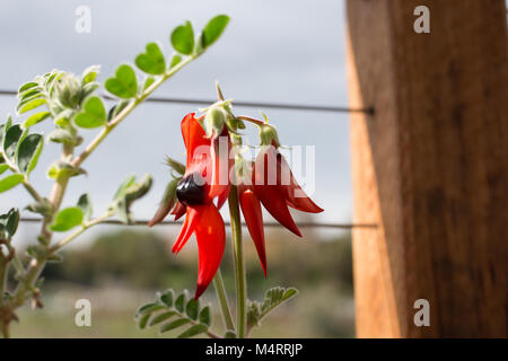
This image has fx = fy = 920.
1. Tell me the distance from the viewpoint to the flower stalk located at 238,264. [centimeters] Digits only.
42.0
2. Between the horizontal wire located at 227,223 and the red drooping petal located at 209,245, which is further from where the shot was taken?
horizontal wire
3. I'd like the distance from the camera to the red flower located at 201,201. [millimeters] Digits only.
411
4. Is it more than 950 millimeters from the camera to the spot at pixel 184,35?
No.
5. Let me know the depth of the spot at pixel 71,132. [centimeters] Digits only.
41.9
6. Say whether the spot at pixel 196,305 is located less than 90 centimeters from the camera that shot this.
Yes.
